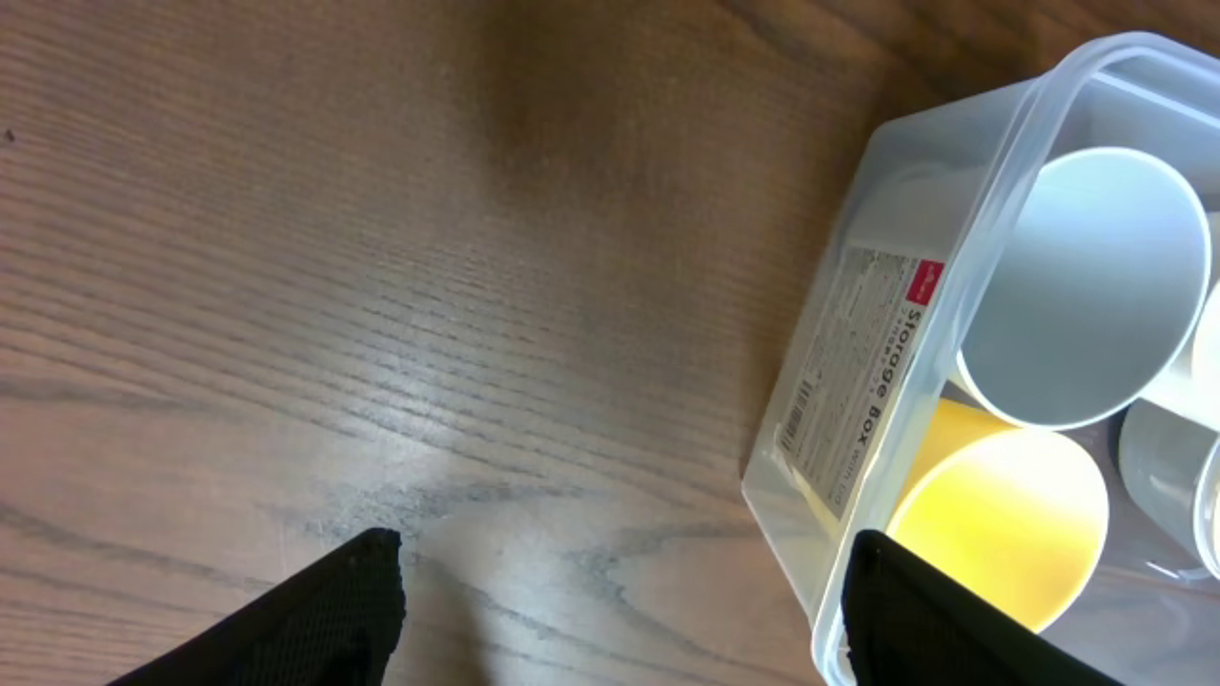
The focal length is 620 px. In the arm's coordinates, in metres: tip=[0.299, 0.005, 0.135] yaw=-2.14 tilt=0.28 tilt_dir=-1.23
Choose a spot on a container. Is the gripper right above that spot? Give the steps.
Container: pixel (1129, 94)
Where the gripper would land: (546, 342)
Offset right in the image ≈ 0.143 m
Offset up in the image ≈ 0.082 m
Image right, in the arm's axes = (cos(yaw), sin(yaw)) = (cos(-2.14), sin(-2.14)) = (-0.539, -0.842)
Image up, in the arm's axes = (-sin(yaw), cos(yaw)) = (0.842, -0.539)
Move = offset right * image right + offset up * image up = 0.143 * (-0.539, -0.842) + 0.082 * (0.842, -0.539) = (-0.008, -0.165) m
New position = tip + move = (0.299, 0.005) + (-0.008, -0.165) = (0.291, -0.160) m
Distance to move = sqrt((-0.008)^2 + (-0.165)^2) = 0.165 m
Lined up (within 0.02 m)? 0.165 >= 0.02, so no
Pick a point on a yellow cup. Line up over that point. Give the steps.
Yellow cup: pixel (1001, 515)
Where the gripper would land: (546, 342)
Offset right in the image ≈ 0.145 m
Offset up in the image ≈ -0.047 m
Image right, in the arm's axes = (cos(yaw), sin(yaw)) = (cos(-2.14), sin(-2.14)) = (-0.539, -0.842)
Image up, in the arm's axes = (-sin(yaw), cos(yaw)) = (0.842, -0.539)
Move = offset right * image right + offset up * image up = 0.145 * (-0.539, -0.842) + (-0.047) * (0.842, -0.539) = (-0.118, -0.097) m
New position = tip + move = (0.299, 0.005) + (-0.118, -0.097) = (0.181, -0.092) m
Distance to move = sqrt((-0.118)^2 + (-0.097)^2) = 0.153 m
Lined up before moving (within 0.02 m)? 0.153 >= 0.02, so no
